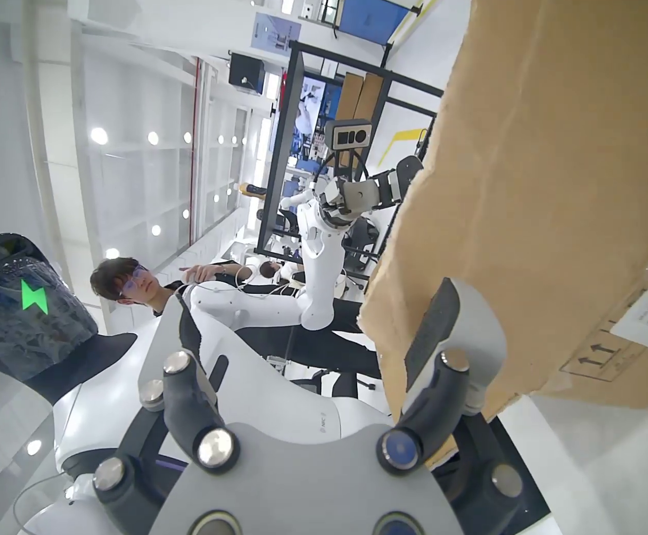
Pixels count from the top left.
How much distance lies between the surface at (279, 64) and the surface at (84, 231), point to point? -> ~139.7 in
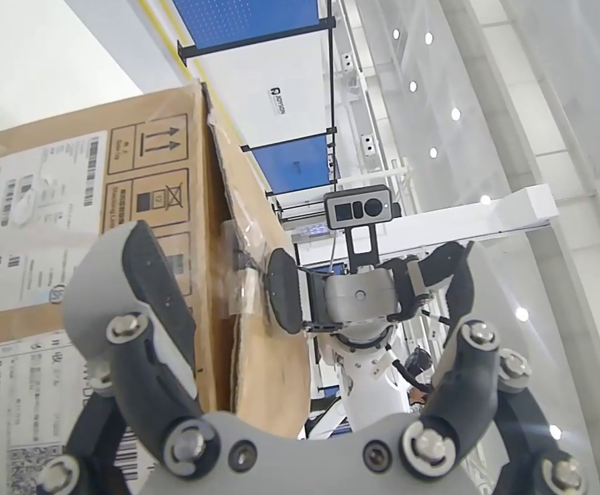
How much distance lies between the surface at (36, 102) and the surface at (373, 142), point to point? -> ~323.0 in
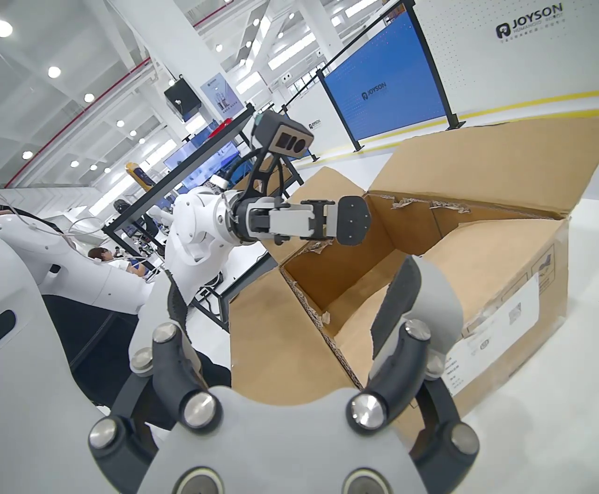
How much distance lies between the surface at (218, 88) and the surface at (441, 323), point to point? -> ~171.4 in
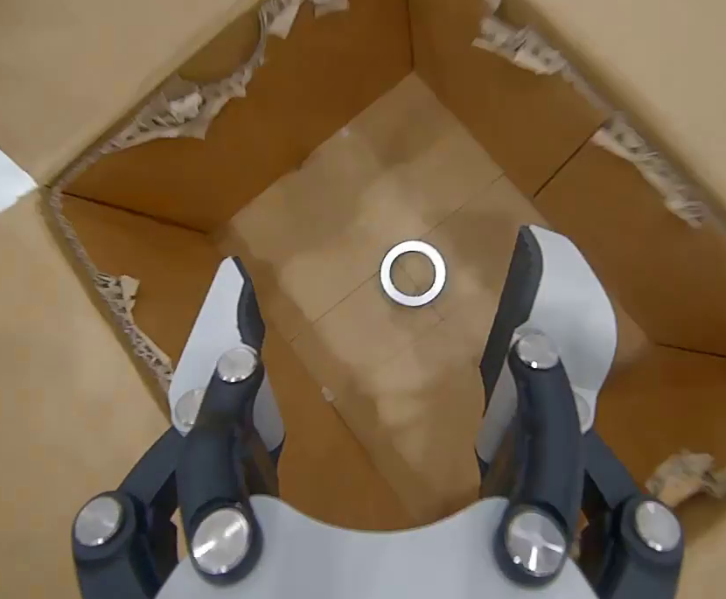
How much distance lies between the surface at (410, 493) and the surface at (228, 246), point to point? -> ~9.5 in
